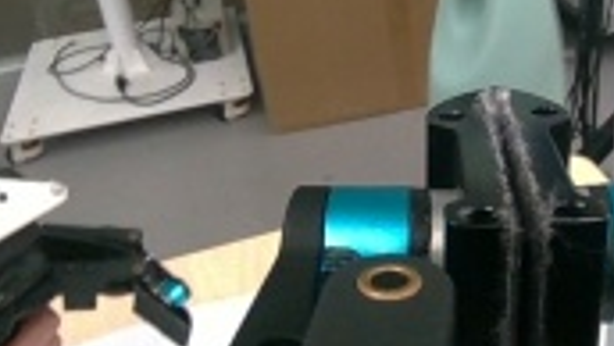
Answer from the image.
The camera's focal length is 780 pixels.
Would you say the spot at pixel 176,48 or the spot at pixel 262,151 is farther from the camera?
the spot at pixel 176,48
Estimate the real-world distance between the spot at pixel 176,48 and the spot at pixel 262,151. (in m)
about 0.56m
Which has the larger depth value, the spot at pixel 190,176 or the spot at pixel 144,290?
the spot at pixel 190,176
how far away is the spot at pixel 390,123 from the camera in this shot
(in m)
about 2.07m
